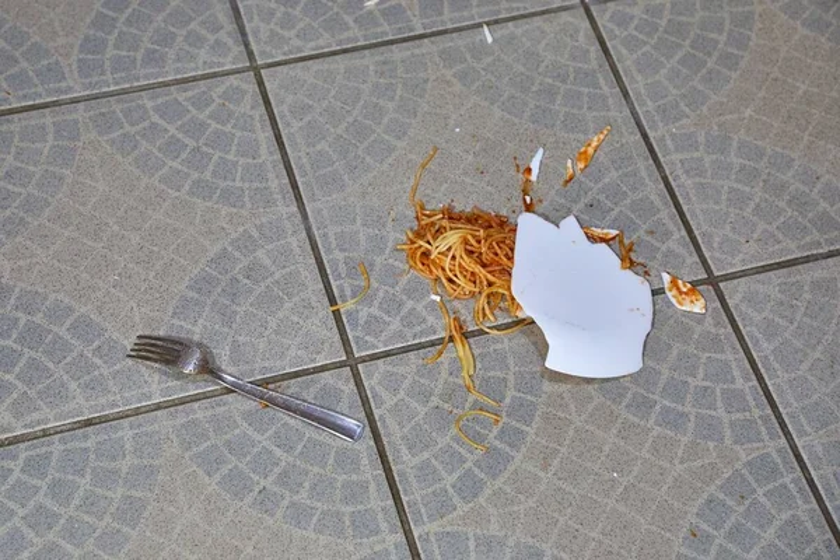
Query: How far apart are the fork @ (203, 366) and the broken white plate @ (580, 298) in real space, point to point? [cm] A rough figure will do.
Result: Approximately 30 cm.
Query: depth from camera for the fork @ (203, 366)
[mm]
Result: Depth: 1278 mm.
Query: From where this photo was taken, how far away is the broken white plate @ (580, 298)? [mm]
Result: 1334 mm, roughly.
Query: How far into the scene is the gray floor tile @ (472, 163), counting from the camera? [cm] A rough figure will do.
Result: 140 cm.
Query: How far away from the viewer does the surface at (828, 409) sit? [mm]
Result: About 1313 mm from the camera.
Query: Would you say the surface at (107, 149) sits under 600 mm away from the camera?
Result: No
